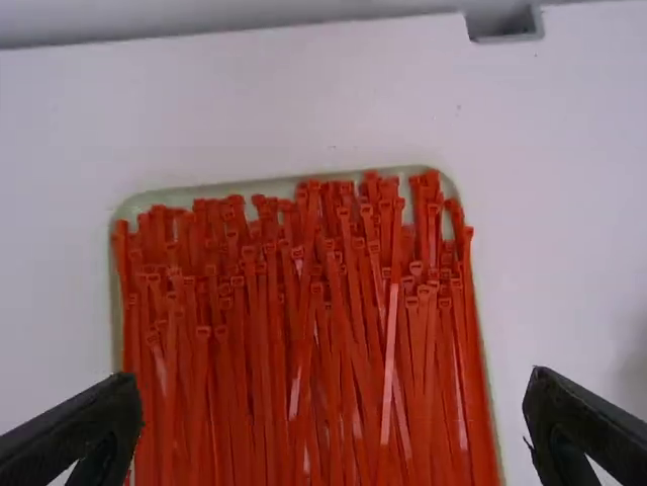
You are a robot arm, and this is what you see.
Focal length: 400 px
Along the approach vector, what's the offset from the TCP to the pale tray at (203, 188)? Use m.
approximately 0.214 meters
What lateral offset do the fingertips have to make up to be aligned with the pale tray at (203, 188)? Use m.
0.097 meters left
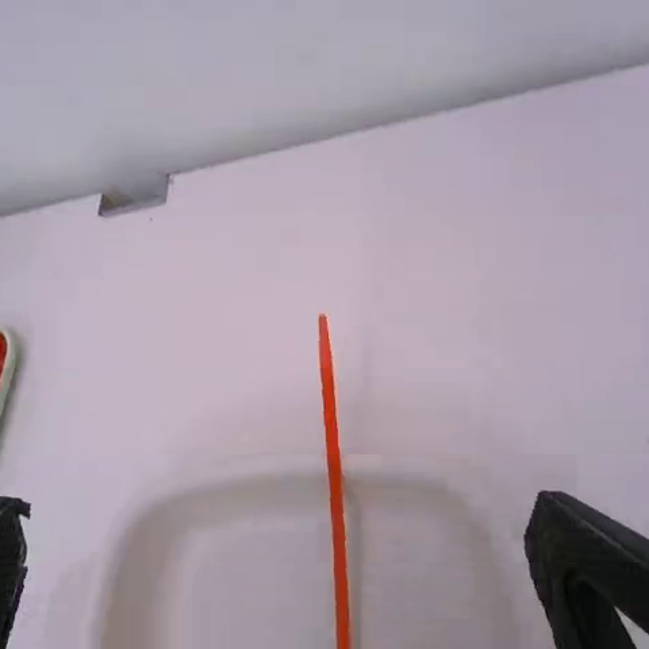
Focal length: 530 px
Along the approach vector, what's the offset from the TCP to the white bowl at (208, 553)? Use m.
approximately 0.132 meters
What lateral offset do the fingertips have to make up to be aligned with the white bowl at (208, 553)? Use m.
0.037 meters left
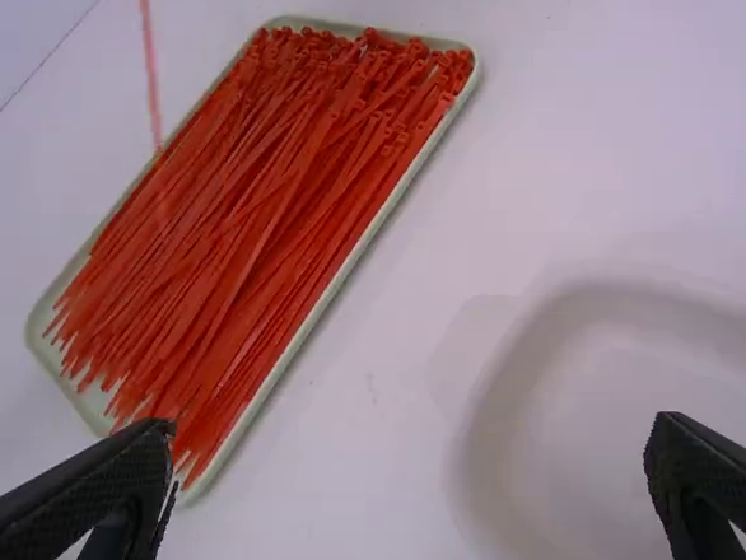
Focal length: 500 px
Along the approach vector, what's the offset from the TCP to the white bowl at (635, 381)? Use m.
approximately 0.117 meters
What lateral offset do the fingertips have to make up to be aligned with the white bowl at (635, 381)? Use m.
0.106 meters right
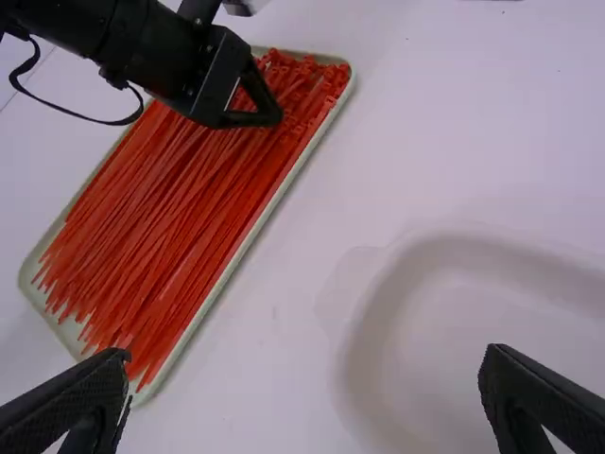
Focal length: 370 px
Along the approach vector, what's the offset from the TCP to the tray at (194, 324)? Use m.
approximately 0.166 meters
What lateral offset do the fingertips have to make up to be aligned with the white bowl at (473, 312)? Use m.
0.106 meters right
